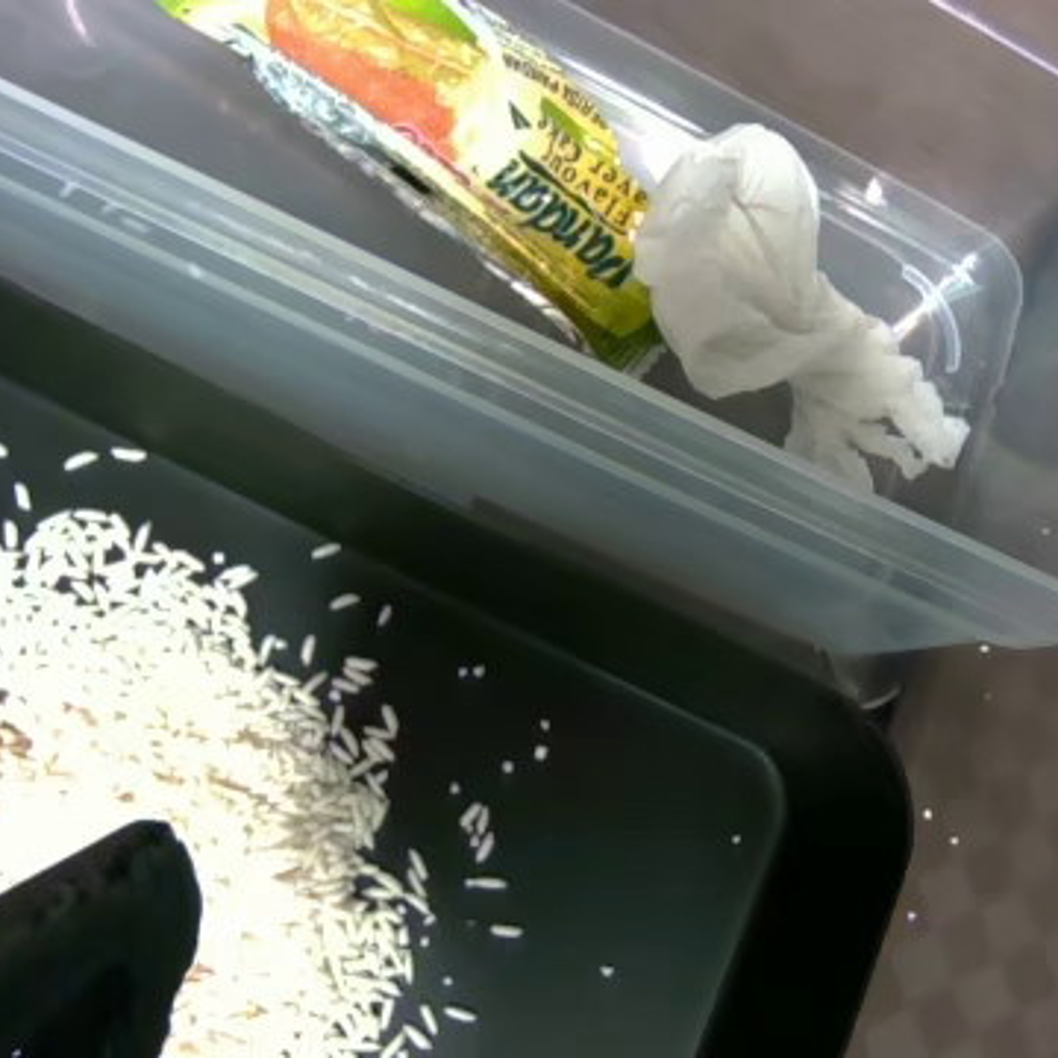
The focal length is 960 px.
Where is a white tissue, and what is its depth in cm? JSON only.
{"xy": [756, 321], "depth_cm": 19.3}
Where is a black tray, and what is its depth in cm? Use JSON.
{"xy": [703, 827], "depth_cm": 21.5}
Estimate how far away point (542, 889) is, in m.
0.204
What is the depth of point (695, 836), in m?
0.214
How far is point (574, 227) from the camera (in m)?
0.224
